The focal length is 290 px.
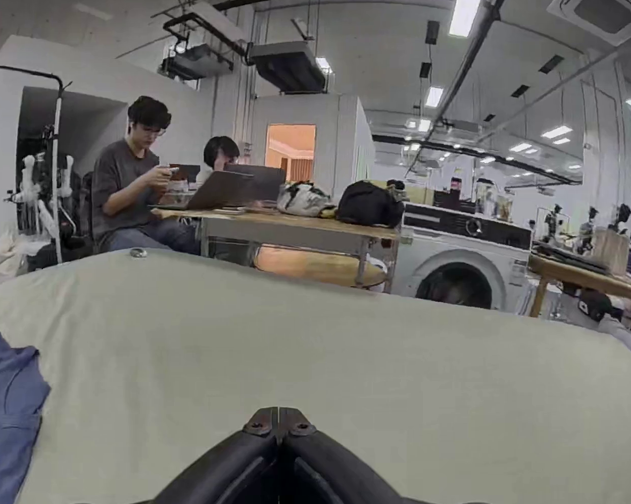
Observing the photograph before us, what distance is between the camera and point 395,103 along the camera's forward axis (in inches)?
287.11

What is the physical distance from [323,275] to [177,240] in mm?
773

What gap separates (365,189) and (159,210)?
2.732 feet

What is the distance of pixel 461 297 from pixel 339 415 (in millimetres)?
1032

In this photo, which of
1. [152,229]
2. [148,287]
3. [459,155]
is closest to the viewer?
[148,287]

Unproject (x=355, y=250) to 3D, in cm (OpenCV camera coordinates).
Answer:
(17.0, -0.8, 122.1)

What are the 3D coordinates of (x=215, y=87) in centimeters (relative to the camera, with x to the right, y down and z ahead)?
(-202.1, -363.4, 536.1)

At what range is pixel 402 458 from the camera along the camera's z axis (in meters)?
0.25

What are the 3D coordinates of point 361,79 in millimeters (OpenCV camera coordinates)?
(1406, -4814, 7133)

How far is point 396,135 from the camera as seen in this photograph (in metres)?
7.57

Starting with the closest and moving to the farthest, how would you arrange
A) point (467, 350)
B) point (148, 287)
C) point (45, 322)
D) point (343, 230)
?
point (45, 322) < point (467, 350) < point (148, 287) < point (343, 230)

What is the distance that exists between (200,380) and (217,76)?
664.6cm

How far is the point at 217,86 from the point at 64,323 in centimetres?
642.2

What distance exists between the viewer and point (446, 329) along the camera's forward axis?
2.066 feet

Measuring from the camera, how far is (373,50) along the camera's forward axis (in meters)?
6.23

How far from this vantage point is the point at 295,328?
54.4 cm

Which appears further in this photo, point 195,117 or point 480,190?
point 195,117

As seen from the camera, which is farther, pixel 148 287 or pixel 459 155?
pixel 459 155

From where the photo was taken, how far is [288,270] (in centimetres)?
147.8

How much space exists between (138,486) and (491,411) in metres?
0.46

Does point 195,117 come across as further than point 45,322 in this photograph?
Yes

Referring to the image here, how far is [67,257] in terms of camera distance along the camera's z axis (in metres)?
1.94

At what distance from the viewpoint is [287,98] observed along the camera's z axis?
5.80m
